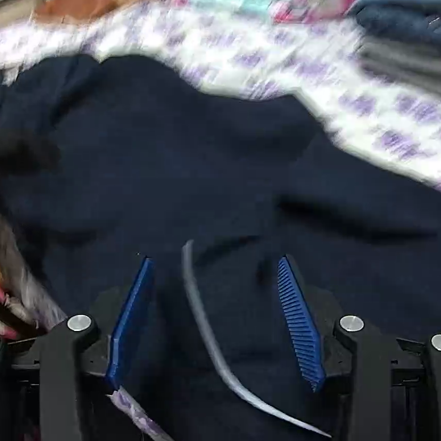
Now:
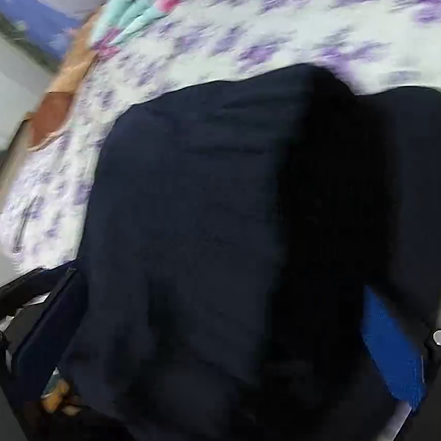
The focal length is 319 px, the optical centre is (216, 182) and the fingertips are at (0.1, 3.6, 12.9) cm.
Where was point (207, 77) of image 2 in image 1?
[333, 119]
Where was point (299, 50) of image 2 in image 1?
[439, 173]
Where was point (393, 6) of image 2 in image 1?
out of view
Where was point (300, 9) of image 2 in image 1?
[439, 138]
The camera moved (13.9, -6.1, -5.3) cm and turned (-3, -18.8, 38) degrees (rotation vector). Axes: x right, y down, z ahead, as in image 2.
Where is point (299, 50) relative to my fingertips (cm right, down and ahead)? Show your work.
Match in image 1: (439, 173)
Lens distortion: too large to triangulate
Depth by eye ≈ 19.5 cm
Right of the camera ≈ 5.5 cm
Down from the camera ≈ -8.8 cm
From the fingertips = (right, down, depth) − fingertips = (5.5, -8.8, 19.5) − (0.1, 3.6, 12.9) = (5.4, -12.4, 6.6) cm
Between the fingers? no
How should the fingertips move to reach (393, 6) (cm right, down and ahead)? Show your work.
Match in image 1: out of view, so can't triangulate
Depth by eye ≈ 14.4 cm
Right of the camera ≈ 10.4 cm
Down from the camera ≈ -10.3 cm
From the fingertips = (right, down, depth) − fingertips = (10.4, -10.3, 14.4) − (0.1, 3.6, 12.9) = (10.3, -13.9, 1.5) cm
Between the fingers? no
